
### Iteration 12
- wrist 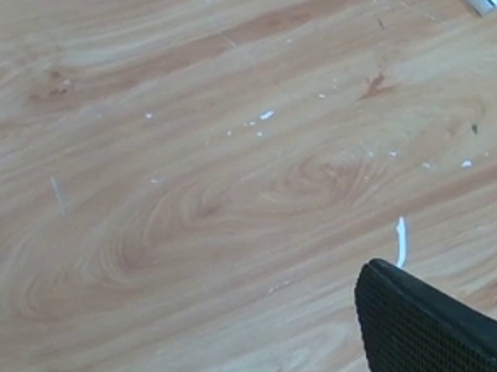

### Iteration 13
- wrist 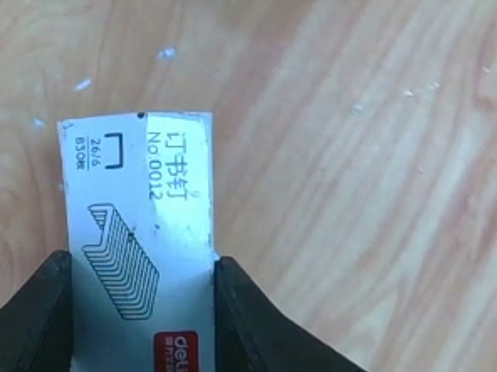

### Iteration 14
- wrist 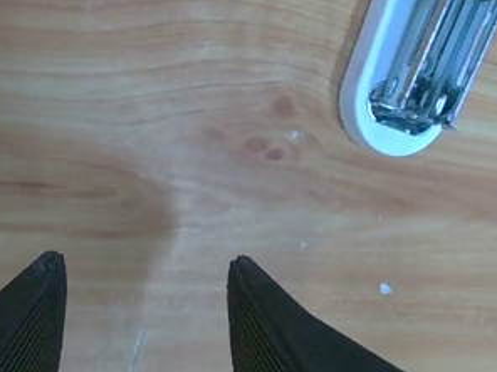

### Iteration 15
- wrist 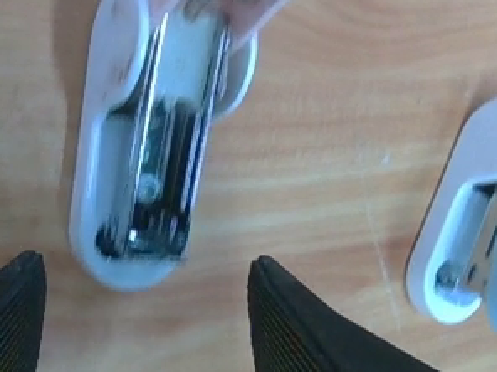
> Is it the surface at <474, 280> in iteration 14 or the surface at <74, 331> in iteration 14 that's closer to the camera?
the surface at <74, 331> in iteration 14

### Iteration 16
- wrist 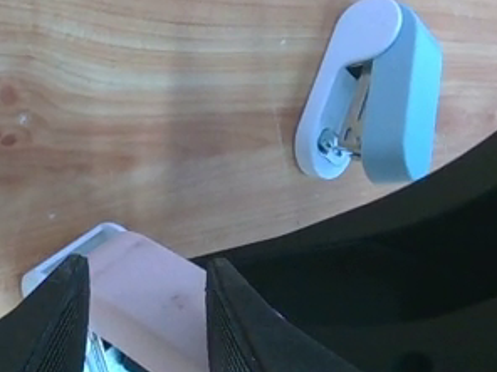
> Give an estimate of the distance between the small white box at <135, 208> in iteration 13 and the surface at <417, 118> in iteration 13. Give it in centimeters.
7.7 centimeters
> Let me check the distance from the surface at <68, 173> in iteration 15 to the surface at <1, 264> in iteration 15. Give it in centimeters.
2.5 centimeters
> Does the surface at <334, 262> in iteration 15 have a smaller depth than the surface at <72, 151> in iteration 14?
no
